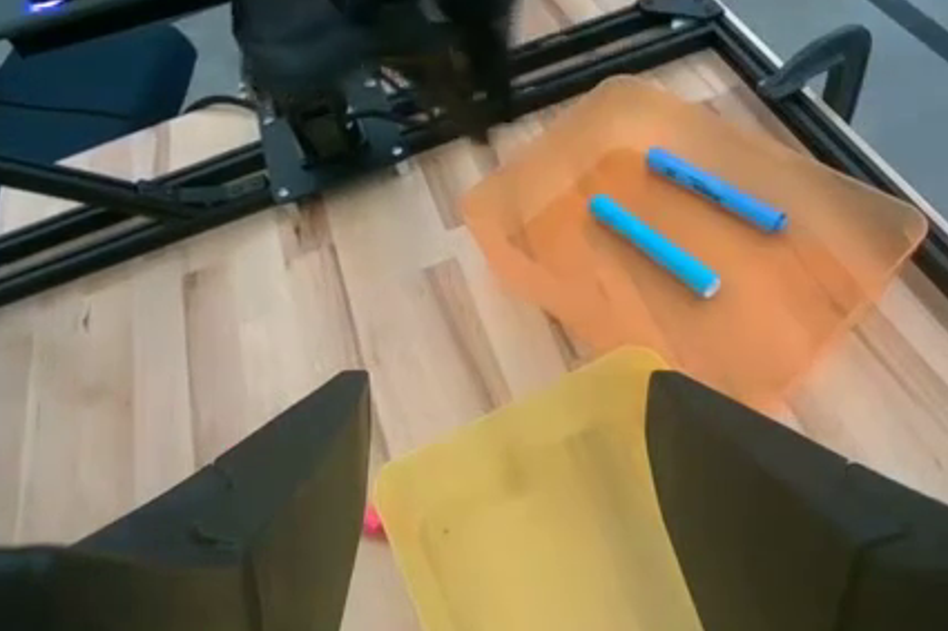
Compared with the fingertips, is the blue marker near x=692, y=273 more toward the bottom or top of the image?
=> top
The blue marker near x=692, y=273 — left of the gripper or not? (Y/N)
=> N
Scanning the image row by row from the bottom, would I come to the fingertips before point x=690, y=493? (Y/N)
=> N
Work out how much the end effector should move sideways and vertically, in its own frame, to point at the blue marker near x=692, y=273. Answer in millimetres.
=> right by 162mm and down by 119mm
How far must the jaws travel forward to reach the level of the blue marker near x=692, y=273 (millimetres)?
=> 379mm
